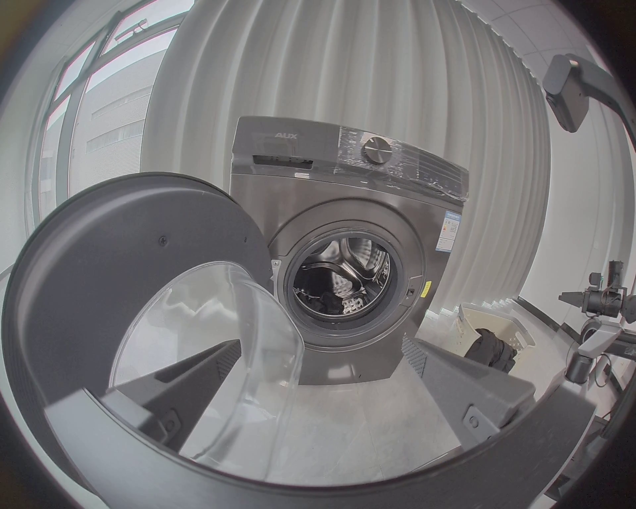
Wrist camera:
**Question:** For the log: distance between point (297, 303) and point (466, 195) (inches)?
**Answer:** 21.8 inches

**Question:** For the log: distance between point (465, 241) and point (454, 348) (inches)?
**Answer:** 27.7 inches

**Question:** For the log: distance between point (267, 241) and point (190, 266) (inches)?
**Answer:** 9.3 inches

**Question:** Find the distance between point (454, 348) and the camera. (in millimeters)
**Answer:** 533 millimeters

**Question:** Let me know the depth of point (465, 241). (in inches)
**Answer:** 35.0 inches

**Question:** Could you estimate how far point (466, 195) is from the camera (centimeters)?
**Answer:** 34.7 centimeters

